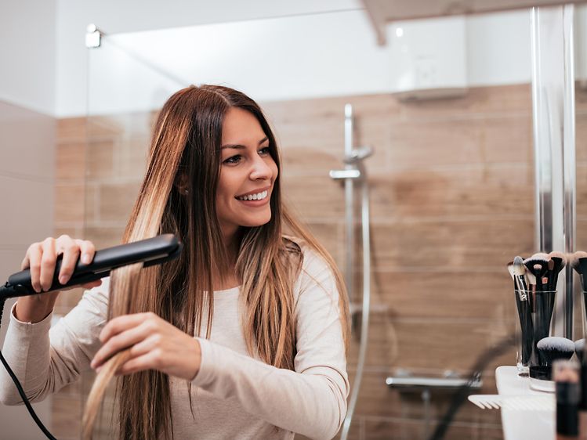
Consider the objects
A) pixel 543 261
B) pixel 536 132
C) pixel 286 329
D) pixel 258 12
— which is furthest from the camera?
pixel 258 12

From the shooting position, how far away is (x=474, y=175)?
139 cm

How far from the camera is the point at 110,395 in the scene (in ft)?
4.68

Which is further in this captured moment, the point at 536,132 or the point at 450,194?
the point at 450,194

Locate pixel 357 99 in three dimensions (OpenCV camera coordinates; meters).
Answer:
(0.16, -0.30, 1.49)

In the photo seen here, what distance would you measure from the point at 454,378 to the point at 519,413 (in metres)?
0.79

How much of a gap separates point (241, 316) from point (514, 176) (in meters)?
0.72

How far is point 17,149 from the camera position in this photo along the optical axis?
1.68 meters

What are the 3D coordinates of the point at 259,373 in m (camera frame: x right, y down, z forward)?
(-0.04, 0.18, 0.68)

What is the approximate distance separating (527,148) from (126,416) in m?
0.99

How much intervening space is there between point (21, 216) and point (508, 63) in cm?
136

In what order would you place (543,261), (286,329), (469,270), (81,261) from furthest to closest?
(469,270)
(286,329)
(543,261)
(81,261)

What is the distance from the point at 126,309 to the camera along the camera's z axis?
2.09 feet

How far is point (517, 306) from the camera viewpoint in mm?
875

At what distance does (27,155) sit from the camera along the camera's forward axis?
1.73m

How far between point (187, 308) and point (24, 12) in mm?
1223

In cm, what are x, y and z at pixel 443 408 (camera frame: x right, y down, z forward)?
(35, 44, 138)

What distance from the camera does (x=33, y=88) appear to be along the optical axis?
1.78 metres

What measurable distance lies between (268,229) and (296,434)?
0.51 m

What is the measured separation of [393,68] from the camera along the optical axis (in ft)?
4.75

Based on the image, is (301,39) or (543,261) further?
(301,39)

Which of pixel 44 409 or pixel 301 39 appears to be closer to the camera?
pixel 301 39

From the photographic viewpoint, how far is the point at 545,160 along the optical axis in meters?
1.10
